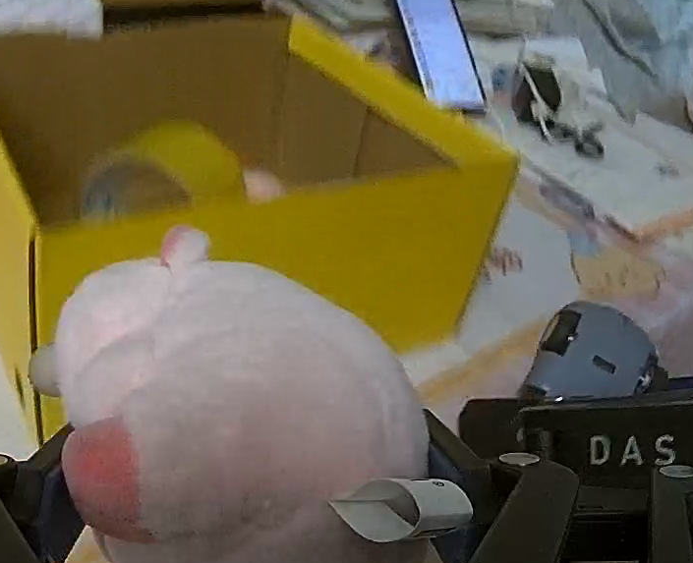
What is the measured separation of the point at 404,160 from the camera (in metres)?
0.42

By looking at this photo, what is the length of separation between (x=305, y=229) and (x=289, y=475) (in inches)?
7.51

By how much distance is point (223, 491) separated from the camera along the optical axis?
10.8 cm

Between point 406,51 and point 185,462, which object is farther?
point 406,51

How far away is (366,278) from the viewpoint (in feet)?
1.12

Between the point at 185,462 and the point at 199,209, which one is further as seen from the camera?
the point at 199,209

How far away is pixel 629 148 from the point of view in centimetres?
73.8

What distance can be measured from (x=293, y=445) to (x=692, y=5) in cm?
213.2

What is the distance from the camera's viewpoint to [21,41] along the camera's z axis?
0.38 metres

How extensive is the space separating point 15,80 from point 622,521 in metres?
0.41

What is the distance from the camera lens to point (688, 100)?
168.7 cm

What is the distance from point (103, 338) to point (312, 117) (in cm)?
39.5

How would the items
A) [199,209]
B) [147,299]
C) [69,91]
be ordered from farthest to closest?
[69,91] → [199,209] → [147,299]

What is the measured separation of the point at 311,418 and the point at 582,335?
0.14 meters

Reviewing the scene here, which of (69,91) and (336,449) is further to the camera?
(69,91)

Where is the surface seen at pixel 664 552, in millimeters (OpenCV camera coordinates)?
(37, 31, 76)

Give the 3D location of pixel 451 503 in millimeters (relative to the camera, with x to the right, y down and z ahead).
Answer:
(17, 35, 112)

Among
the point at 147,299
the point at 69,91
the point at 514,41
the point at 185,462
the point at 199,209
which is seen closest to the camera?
the point at 185,462

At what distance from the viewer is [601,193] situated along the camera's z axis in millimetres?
630

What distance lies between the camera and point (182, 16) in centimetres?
82.4

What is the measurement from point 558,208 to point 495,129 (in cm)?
13.8

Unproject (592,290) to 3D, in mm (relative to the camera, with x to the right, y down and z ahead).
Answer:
(179, 8, 514)

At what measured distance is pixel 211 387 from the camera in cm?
11.1
